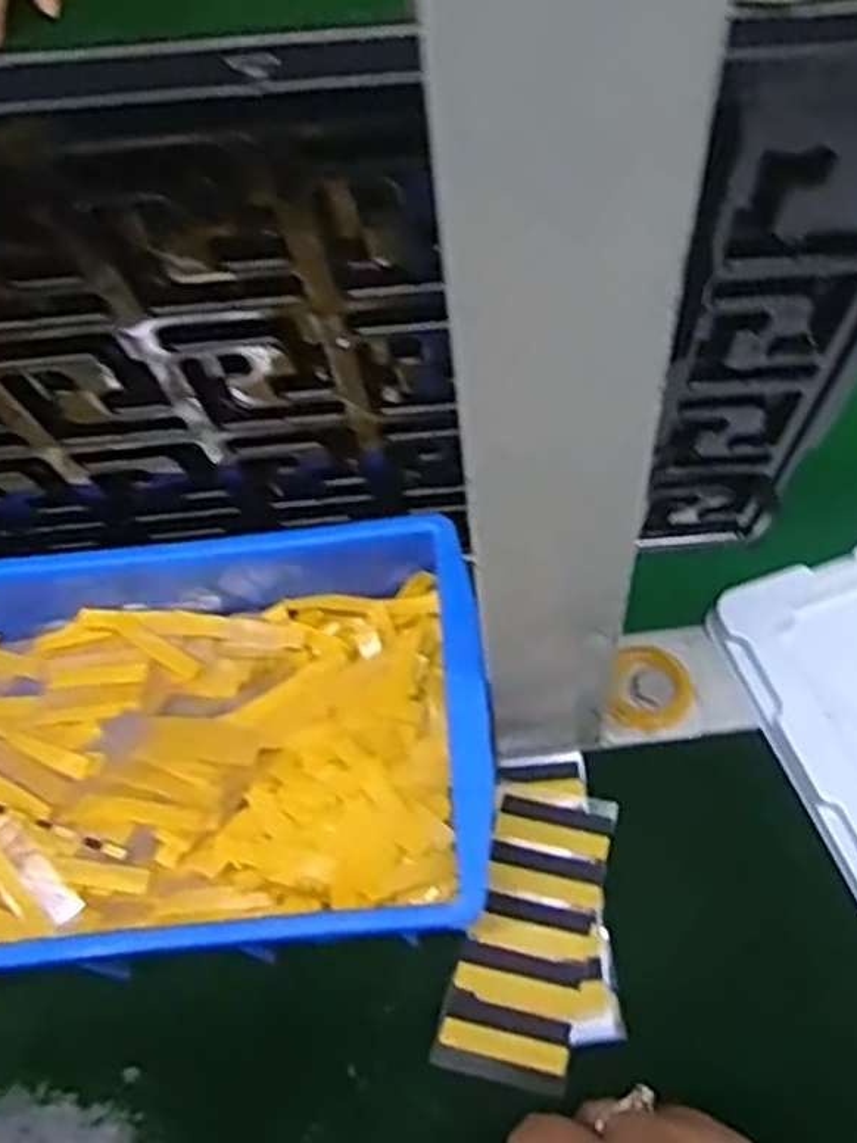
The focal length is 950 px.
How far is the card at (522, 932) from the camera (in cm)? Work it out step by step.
Opposite edges: (580, 753), (500, 1084)
Actual size ≈ 11.4 cm
Size in pixels = sqrt((580 - 500)^2 + (1084 - 753)^2) = 341 px
Depth = focal length * actual size / size in pixels = 950 * 11.4 / 341 = 31.8 cm
